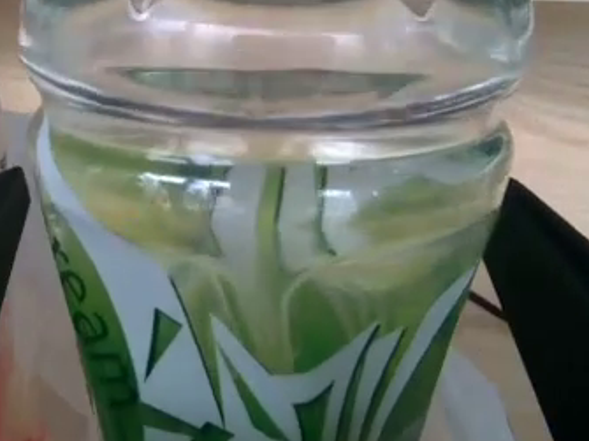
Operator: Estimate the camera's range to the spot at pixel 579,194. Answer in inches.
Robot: I'd estimate 16.6 in.
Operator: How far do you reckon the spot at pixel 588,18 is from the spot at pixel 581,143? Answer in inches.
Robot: That's roughly 3.1 in.
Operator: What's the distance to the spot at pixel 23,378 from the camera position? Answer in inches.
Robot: Roughly 5.8 in from the viewpoint.
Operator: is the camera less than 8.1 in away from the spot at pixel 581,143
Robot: No.
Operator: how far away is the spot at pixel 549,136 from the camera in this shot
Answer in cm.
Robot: Looks like 41.1 cm.
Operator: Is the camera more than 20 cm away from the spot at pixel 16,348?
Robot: No.
